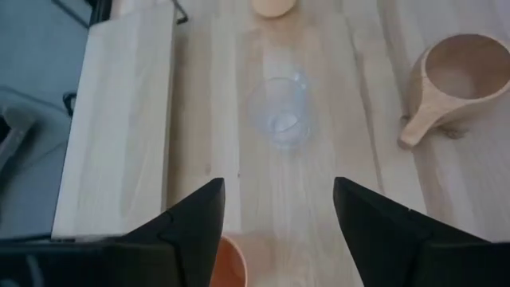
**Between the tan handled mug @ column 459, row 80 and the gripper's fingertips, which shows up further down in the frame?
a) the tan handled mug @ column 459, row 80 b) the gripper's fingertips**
b

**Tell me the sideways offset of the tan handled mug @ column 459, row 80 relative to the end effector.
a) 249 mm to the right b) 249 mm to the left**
a

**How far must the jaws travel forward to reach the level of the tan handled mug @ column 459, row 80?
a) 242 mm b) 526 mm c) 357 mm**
a

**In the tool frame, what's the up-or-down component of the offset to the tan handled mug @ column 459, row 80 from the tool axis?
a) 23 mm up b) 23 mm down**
a

